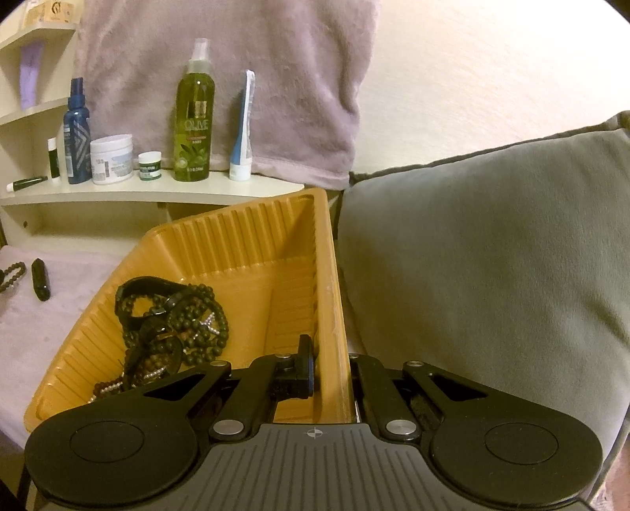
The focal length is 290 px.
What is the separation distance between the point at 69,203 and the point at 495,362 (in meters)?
0.594

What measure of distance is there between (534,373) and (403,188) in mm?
198

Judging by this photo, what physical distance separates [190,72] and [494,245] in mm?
350

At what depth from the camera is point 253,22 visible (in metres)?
0.253

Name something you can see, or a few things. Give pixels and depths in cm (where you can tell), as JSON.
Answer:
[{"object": "bracelet", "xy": [14, 273]}, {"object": "pink towel", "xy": [236, 79], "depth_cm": 29.6}, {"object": "grey cushion", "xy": [492, 256], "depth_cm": 16.0}, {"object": "orange ribbed tray", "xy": [236, 212], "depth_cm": 29.6}]

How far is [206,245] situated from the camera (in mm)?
309

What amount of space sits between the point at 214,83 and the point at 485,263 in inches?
13.05

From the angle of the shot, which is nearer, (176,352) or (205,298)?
(176,352)

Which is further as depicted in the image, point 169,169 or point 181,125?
point 169,169

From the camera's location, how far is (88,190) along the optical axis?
0.917ft

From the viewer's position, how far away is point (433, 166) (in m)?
0.269

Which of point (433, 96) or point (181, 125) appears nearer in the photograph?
point (181, 125)

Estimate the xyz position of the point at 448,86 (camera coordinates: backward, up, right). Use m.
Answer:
(-0.354, 0.287, 0.212)

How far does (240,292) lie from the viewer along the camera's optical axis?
281 millimetres

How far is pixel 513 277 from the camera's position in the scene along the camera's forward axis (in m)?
0.146

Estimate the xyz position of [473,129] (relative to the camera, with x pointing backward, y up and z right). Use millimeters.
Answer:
(-396, 235, 270)

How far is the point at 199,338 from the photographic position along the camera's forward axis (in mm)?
215

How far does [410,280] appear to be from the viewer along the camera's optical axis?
0.216 m
